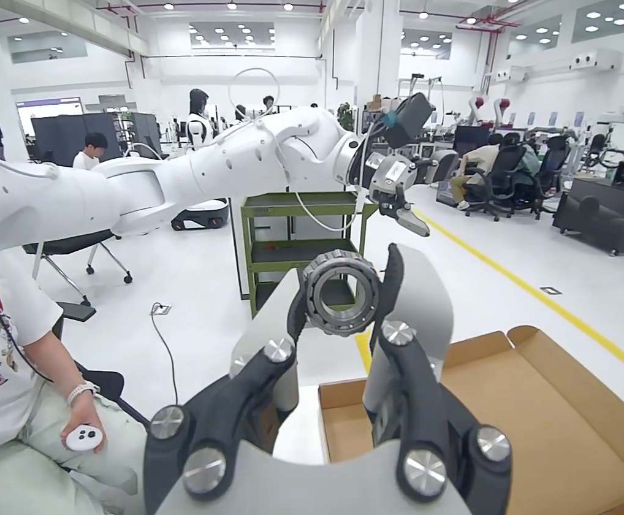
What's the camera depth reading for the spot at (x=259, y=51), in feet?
It's about 19.8 ft away.
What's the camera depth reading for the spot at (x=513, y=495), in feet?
It's about 1.2 ft away.
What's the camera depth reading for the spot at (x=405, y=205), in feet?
It's about 1.4 ft away.
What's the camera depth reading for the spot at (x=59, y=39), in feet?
It's about 17.7 ft away.
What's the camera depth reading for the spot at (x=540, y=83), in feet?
It's about 17.1 ft away.
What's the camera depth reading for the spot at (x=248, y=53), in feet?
It's about 19.8 ft away.
